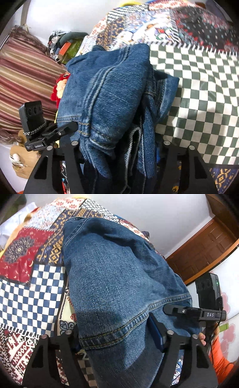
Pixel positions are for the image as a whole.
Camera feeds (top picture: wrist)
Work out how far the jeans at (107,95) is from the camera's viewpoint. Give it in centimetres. 7.3 cm.
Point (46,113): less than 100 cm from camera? Nope.
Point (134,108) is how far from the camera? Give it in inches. 2.9 in.
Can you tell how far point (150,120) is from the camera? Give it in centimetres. 8.2 cm.
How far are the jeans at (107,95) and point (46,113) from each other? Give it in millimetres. 1973 mm.
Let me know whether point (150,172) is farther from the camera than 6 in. Nope.
